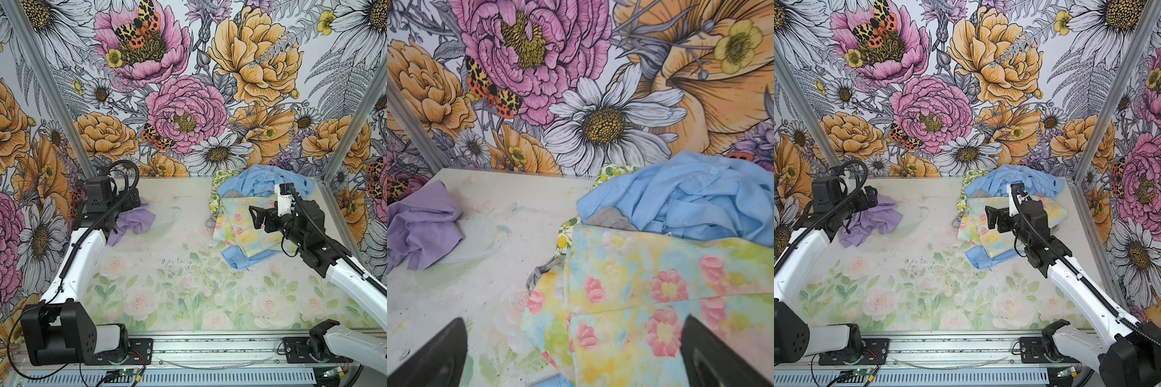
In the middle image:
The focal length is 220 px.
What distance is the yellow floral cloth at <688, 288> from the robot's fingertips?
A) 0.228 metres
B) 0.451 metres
A)
